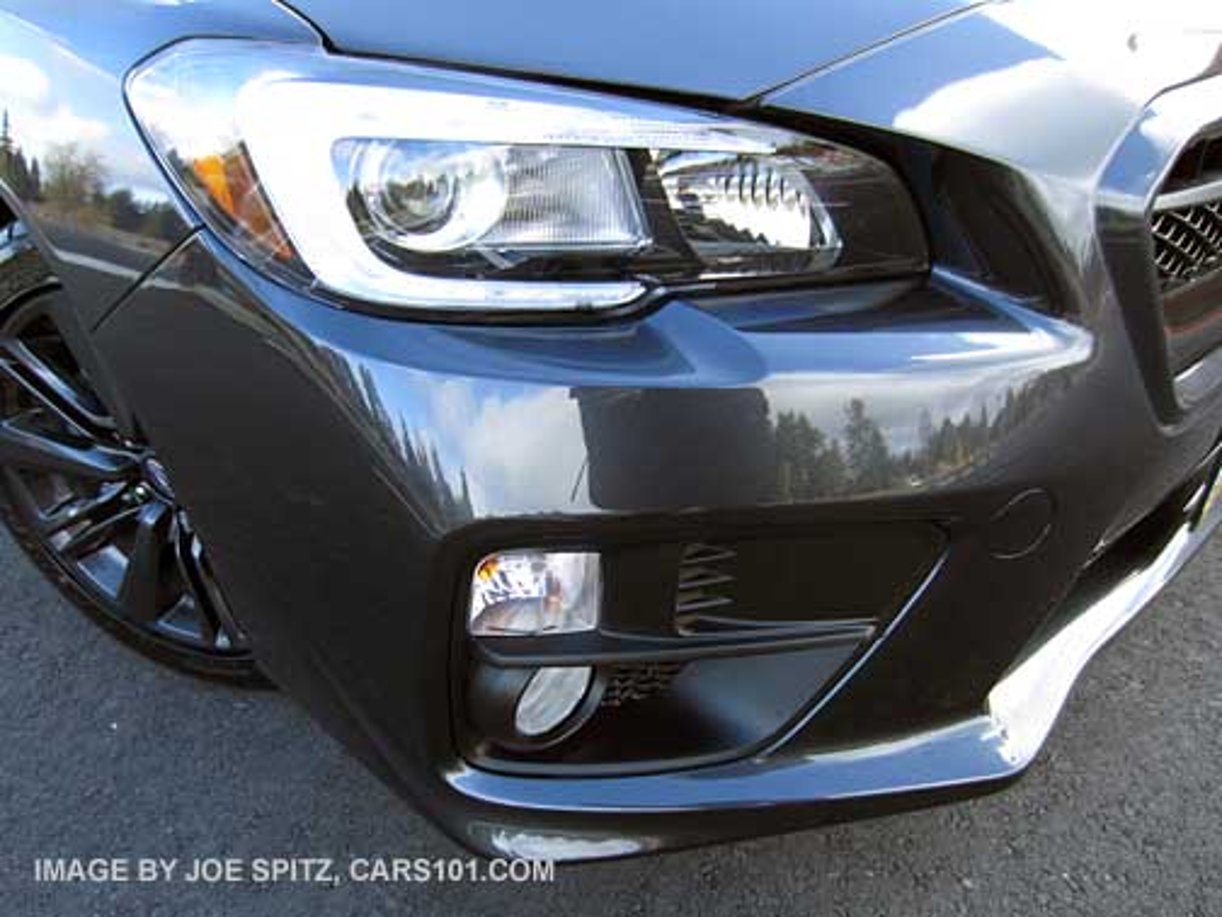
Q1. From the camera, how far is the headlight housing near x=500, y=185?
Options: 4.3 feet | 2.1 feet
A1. 4.3 feet

